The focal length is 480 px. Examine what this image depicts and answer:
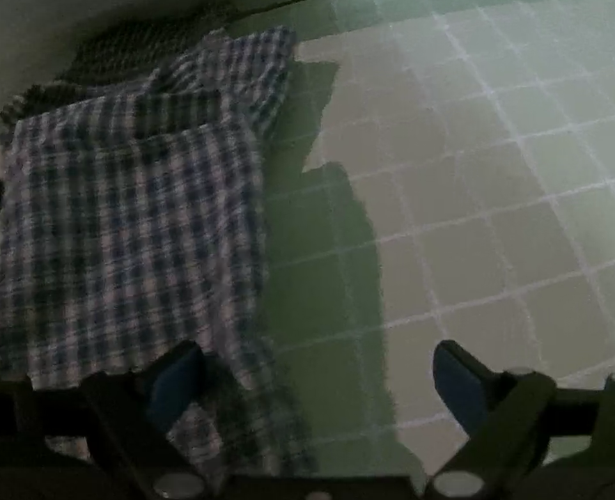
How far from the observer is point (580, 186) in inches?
8.51

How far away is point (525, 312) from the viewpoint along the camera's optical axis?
0.621ft

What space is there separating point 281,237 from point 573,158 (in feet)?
0.54

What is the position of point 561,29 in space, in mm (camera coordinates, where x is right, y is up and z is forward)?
(191, 165, 292)

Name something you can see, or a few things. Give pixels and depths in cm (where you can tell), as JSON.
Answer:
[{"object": "checked garment", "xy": [133, 222]}, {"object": "green gridded mat", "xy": [535, 184], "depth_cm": 22.4}]

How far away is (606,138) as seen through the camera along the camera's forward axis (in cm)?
22.8

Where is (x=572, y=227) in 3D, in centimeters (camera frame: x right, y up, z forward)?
(12.8, 1.0, 20.5)

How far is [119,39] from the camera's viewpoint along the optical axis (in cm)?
37.8

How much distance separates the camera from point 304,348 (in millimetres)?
207

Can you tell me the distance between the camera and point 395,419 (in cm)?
18.0

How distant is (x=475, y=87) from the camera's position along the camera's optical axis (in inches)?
10.83

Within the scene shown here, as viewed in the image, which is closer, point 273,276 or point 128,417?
point 128,417

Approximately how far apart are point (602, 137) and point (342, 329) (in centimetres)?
18.4

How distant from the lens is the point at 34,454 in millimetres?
58

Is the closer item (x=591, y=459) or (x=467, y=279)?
(x=591, y=459)

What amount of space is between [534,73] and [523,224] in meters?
0.13

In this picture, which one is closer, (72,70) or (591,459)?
(591,459)

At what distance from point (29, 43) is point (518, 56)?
413 millimetres
